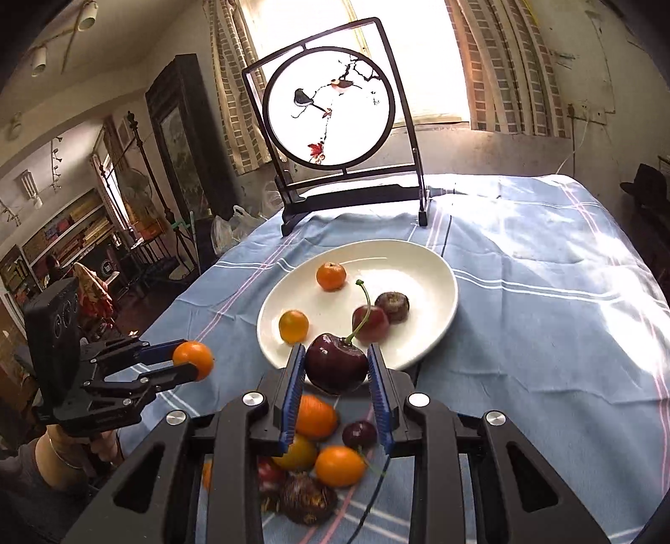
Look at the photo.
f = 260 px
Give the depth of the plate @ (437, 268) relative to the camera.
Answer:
32.3 centimeters
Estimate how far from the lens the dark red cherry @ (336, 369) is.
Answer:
10.9 centimeters
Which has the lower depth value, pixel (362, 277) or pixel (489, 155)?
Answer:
pixel (362, 277)
